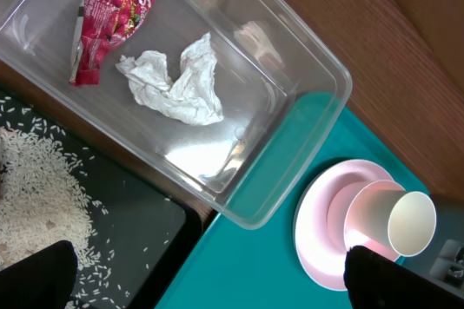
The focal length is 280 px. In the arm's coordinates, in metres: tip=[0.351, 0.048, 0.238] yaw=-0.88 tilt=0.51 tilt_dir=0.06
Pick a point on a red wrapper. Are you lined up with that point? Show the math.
Red wrapper: pixel (111, 18)
Going straight down, the gripper lands at: (145, 175)
Gap right in the picture ≈ -0.035 m
Gap up in the picture ≈ 0.160 m
Picture right, in the arm's axes = (cos(yaw), sin(yaw)) = (cos(-0.88), sin(-0.88)) = (0.637, -0.771)
Picture up, in the arm's axes = (-sin(yaw), cos(yaw)) = (0.771, 0.637)
Move = gap right · picture right + gap up · picture up = -0.035 · (0.637, -0.771) + 0.160 · (0.771, 0.637) = (0.101, 0.129) m
New position = tip + move = (0.351, 0.048) + (0.101, 0.129) = (0.452, 0.177) m
Length of the move = √(0.101² + 0.129²) = 0.164 m
Lined up (within 0.02 m)? 0.164 ≥ 0.02, so no
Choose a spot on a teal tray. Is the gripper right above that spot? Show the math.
Teal tray: pixel (241, 274)
Going straight down, the gripper lands at: (145, 175)
Gap right in the picture ≈ 0.121 m
Gap up in the picture ≈ -0.133 m
Picture right, in the arm's axes = (cos(yaw), sin(yaw)) = (cos(-0.88), sin(-0.88)) = (0.637, -0.771)
Picture up, in the arm's axes = (-sin(yaw), cos(yaw)) = (0.771, 0.637)
Move = gap right · picture right + gap up · picture up = 0.121 · (0.637, -0.771) + (-0.133) · (0.771, 0.637) = (-0.025, -0.178) m
New position = tip + move = (0.351, 0.048) + (-0.025, -0.178) = (0.326, -0.130) m
Length of the move = √((-0.025)² + (-0.178)²) = 0.180 m
Lined up (within 0.02 m)? 0.180 ≥ 0.02, so no
